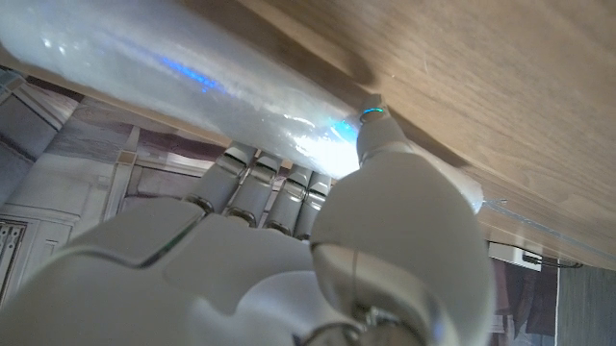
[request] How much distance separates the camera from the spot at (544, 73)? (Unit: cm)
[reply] 9.7 centimetres from the camera.
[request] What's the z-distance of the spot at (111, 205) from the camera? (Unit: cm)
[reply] Looks like 36.4 centimetres.
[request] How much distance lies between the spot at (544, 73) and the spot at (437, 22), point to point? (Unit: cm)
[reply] It comes to 5.6 centimetres.
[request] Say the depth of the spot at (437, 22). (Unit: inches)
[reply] I'd say 3.5 inches.
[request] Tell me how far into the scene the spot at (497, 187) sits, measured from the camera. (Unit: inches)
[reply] Its depth is about 9.4 inches.
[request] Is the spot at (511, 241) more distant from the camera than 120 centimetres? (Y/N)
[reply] N.
